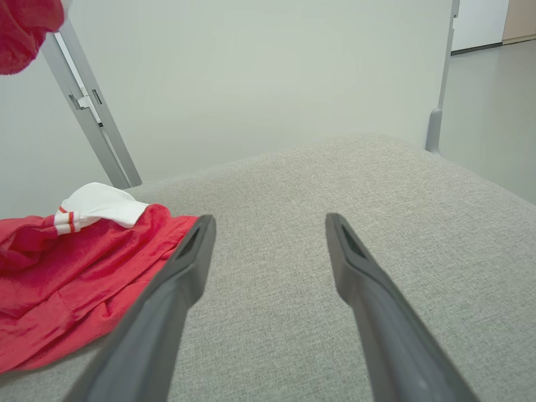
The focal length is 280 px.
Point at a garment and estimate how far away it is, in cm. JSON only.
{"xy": [52, 272], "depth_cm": 23.1}
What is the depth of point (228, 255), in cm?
27.1
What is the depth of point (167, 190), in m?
0.42
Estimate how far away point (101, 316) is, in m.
0.21
